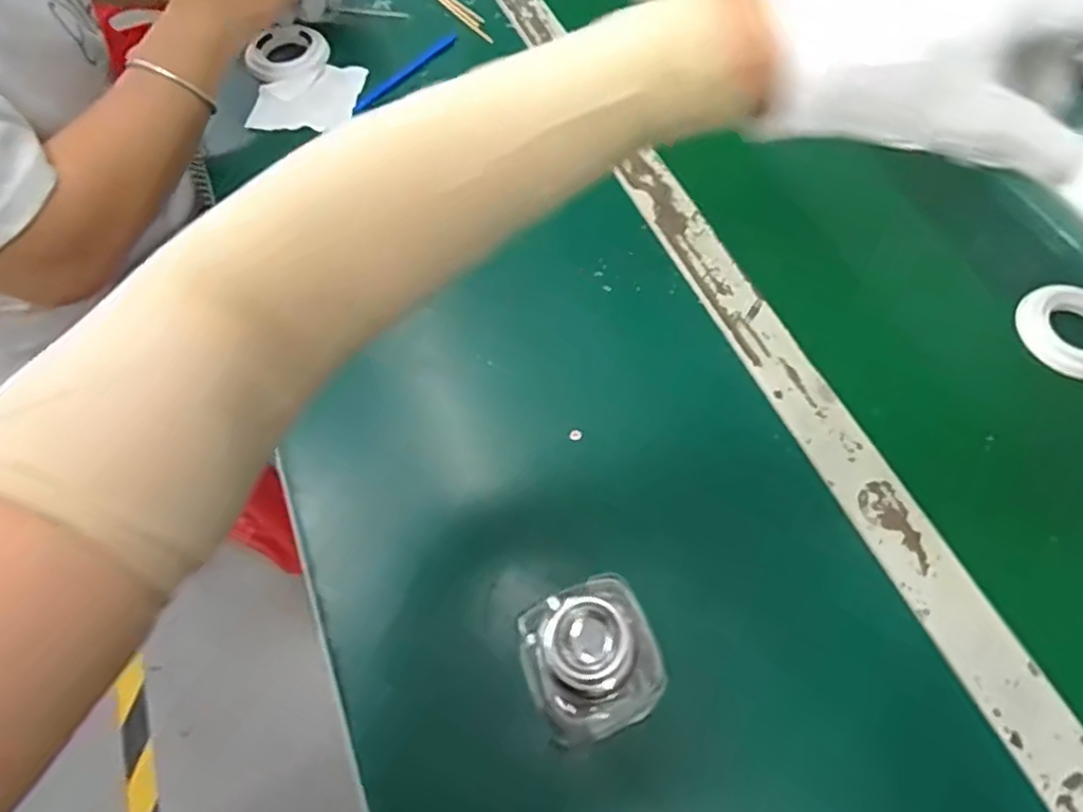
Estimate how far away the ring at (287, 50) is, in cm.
62.7
